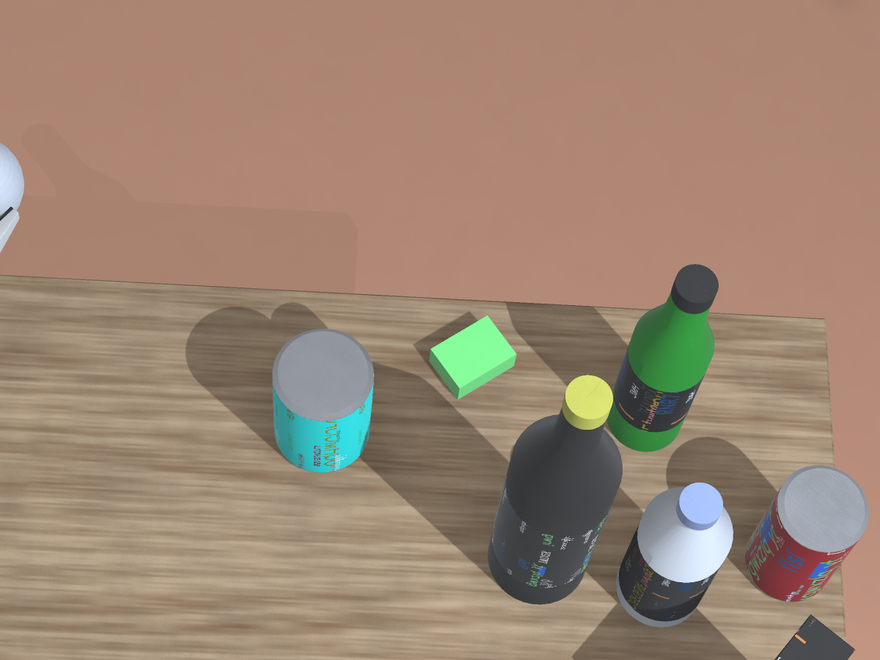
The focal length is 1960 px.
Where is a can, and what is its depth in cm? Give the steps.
Position in the image: (806, 533)
Edges: (769, 506), (842, 560)
Size in pixels = √((842 - 769)² + (560 - 506)²) = 91 px
Physical size ≈ 6.4 cm
Distance from the camera = focal length · physical size / size in pixels = 1960 · 6.4 / 91 = 137.8 cm
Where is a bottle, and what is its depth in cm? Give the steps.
Position in the image: (675, 554)
Edges: (634, 533), (715, 573)
Size in pixels = √((715 - 634)² + (573 - 533)²) = 90 px
Physical size ≈ 6.3 cm
Distance from the camera = focal length · physical size / size in pixels = 1960 · 6.3 / 90 = 137.2 cm
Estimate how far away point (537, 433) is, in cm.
129.6
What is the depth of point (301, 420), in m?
1.417
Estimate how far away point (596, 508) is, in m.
1.305
